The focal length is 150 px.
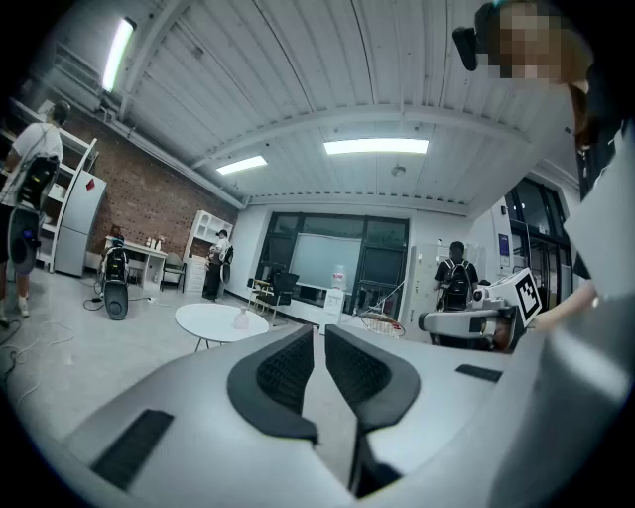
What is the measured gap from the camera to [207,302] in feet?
8.357

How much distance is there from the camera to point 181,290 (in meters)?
2.573

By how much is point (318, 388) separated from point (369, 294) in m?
2.091

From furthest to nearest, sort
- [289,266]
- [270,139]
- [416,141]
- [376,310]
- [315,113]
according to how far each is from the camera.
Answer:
[289,266] > [376,310] > [270,139] > [315,113] > [416,141]

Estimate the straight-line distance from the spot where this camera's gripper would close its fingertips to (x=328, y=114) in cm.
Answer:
203.2

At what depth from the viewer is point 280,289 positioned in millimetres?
2836

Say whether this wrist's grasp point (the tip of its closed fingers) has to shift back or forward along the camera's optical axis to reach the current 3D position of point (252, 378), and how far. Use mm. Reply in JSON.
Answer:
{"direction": "back", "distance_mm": 66}

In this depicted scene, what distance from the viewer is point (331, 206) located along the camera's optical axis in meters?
3.291

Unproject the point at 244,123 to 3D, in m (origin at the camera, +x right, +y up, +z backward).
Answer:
(-1.055, 1.882, -1.658)

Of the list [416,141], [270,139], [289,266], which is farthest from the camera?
[289,266]

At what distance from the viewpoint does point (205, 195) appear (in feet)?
10.448

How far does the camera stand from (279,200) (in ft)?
12.172

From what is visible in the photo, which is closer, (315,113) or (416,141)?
(416,141)

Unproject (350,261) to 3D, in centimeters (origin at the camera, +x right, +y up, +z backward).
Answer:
(73.8, -21.2, -317.7)

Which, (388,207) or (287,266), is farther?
(287,266)

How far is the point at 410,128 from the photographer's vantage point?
1291 mm

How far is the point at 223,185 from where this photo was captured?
3.565 metres

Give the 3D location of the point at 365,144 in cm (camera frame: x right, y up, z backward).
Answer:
(54.6, 120.1, -141.3)

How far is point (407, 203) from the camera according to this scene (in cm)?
263.2

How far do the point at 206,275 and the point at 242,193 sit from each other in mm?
2492

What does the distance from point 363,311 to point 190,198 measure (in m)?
4.645

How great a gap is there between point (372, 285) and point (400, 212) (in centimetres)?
159.8

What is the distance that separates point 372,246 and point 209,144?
380.3cm

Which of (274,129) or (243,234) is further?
(243,234)

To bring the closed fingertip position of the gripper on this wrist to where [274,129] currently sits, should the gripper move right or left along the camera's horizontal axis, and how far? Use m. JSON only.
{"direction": "left", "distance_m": 0.567}

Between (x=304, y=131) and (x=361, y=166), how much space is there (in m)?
1.053

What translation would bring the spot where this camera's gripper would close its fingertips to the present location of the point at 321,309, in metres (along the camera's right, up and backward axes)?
(0.098, -1.098, -2.761)
